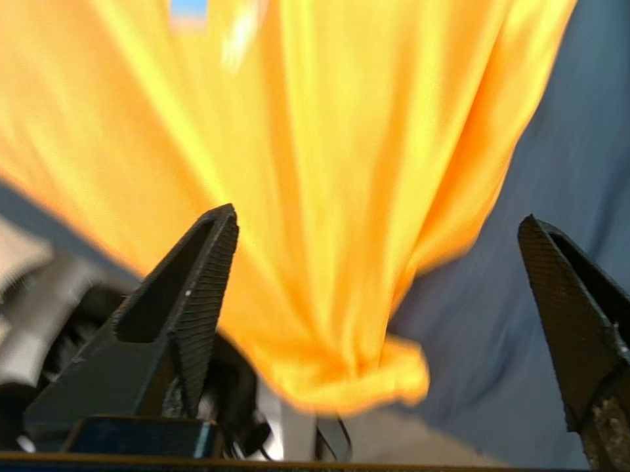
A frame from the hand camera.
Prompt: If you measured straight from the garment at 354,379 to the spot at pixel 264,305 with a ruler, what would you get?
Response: 6.6 cm

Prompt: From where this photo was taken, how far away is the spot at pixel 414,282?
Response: 23.4 cm

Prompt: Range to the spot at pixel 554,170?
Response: 22.1 cm

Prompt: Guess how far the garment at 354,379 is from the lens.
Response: 23.5 cm

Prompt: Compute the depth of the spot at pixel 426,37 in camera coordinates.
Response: 21.6 cm

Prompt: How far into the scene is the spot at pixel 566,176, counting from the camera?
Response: 21.9 cm

